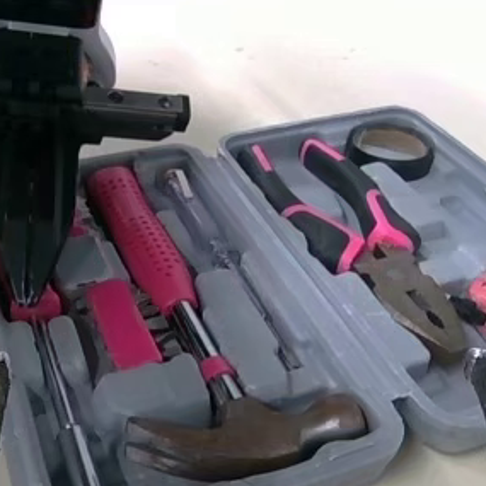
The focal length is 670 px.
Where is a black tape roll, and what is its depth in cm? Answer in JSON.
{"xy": [405, 149], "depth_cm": 33.2}
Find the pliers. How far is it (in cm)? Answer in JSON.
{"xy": [377, 251], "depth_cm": 27.7}
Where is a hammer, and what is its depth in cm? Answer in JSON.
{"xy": [256, 439], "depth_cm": 20.8}
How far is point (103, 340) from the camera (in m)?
0.24
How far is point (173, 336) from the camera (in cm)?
24.7
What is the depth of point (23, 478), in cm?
20.0
